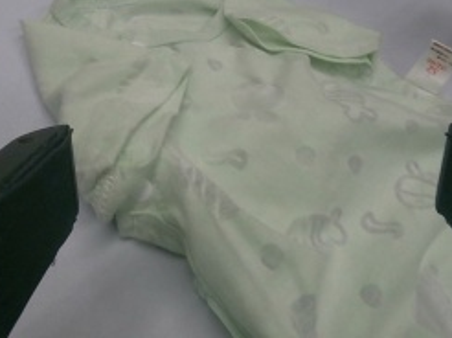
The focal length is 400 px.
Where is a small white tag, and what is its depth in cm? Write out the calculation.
Position in the image: (430, 74)
Endpoints: (421, 58), (449, 78)
Size in pixels = sqrt((449 - 421)^2 + (78 - 58)^2) = 34 px
Physical size ≈ 2.3 cm
Depth = focal length * physical size / size in pixels = 400 * 2.3 / 34 = 27.1 cm
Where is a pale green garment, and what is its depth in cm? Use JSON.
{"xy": [259, 144], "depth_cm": 16.7}
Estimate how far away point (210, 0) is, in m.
0.245
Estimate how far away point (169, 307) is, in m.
0.136
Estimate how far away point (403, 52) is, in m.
0.273
